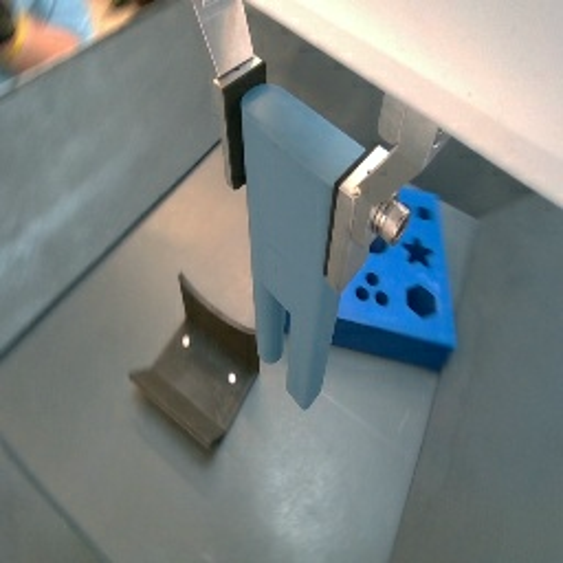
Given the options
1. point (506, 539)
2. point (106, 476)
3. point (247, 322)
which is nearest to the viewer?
point (506, 539)

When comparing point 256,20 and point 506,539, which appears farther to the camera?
point 256,20

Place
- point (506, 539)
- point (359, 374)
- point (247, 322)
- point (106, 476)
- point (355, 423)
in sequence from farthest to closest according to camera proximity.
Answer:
point (247, 322)
point (359, 374)
point (355, 423)
point (106, 476)
point (506, 539)

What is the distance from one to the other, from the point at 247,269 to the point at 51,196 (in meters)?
0.30

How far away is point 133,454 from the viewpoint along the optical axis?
1.304 ft

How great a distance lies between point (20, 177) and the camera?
47.5 centimetres

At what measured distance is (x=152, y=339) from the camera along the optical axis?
471mm

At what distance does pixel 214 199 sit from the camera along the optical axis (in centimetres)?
61.4

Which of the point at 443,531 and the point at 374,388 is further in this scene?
the point at 374,388

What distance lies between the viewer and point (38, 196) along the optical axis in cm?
48.6

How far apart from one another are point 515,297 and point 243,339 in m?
0.36

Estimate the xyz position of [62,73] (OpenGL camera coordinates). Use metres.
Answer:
(-0.326, 0.239, -0.521)

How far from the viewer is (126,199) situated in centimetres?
56.4

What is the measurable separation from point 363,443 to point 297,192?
356mm

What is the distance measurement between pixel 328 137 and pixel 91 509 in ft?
1.30

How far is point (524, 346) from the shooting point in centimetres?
40.2

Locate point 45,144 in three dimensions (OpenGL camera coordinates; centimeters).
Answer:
(-33.7, 15.1, -49.8)

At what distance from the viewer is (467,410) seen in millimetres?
401

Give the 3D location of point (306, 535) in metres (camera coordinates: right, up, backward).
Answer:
(0.034, -0.206, -0.367)

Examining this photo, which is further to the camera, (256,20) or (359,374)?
(256,20)

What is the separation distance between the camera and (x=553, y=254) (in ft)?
1.50

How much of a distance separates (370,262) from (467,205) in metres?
0.27

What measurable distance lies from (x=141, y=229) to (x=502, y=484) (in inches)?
21.46
